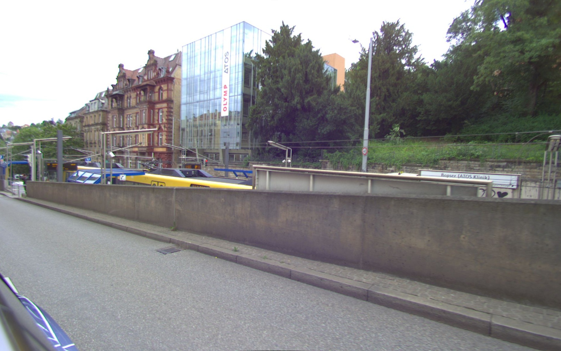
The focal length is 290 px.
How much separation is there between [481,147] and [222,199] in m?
20.8

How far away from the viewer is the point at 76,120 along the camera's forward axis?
76.4m

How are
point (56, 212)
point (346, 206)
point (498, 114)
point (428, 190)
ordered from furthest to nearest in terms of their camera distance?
point (498, 114), point (56, 212), point (346, 206), point (428, 190)

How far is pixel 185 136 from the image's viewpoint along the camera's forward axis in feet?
138

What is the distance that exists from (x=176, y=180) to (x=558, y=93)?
1548 inches

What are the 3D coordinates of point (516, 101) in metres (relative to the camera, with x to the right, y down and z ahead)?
(19.97, -5.90, 24.26)

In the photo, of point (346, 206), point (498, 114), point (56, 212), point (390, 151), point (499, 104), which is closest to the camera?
point (346, 206)

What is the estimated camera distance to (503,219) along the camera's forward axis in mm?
3032

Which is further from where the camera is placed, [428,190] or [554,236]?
[428,190]

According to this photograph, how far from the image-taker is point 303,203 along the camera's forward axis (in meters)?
4.73

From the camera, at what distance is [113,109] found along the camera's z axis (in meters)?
57.5

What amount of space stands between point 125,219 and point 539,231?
32.0ft

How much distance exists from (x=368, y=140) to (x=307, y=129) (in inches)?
402

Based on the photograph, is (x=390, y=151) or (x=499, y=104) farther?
(x=499, y=104)

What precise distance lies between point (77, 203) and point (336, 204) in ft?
41.4

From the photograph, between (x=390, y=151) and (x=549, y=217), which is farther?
(x=390, y=151)

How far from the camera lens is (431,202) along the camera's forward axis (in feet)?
11.5

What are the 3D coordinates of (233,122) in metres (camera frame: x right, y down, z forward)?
(-5.19, -6.05, 35.11)

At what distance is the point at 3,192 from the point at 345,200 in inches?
1434

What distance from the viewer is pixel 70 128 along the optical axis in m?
67.4

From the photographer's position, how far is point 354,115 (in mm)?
25691

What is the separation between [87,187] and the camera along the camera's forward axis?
463 inches

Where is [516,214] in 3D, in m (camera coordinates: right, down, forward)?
(2.43, 0.40, 2.95)
